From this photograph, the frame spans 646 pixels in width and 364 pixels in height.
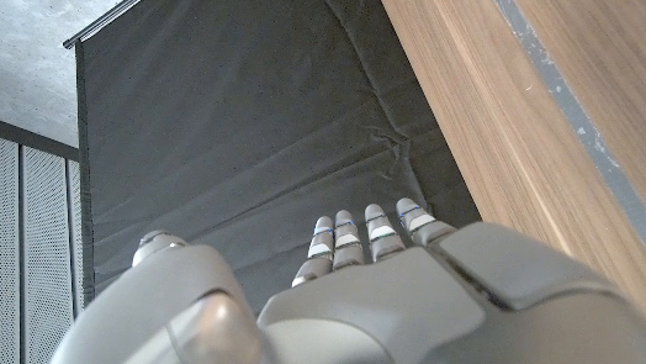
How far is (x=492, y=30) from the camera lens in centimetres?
30.7

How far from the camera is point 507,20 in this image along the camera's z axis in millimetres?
281

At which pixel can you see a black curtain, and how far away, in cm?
(250, 127), 62.4 cm

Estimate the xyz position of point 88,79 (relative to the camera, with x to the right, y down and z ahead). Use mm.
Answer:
(-713, -284, 802)

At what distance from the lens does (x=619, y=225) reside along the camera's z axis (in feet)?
0.77

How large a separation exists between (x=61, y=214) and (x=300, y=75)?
1345mm

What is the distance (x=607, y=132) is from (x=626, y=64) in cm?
4.8

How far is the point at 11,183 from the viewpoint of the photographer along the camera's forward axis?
1.07m

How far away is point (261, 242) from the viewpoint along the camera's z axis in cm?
54.7

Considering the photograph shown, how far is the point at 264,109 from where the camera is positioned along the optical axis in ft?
2.06

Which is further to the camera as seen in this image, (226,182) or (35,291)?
(35,291)

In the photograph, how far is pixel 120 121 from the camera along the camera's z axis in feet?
2.38

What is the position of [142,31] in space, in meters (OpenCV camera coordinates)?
(-0.534, -0.406, 0.796)

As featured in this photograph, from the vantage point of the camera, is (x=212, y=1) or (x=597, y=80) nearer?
(x=597, y=80)

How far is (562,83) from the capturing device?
0.24 m

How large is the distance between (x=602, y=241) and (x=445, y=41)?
0.935 ft

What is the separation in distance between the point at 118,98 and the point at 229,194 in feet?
1.55

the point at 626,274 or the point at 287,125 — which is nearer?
the point at 626,274
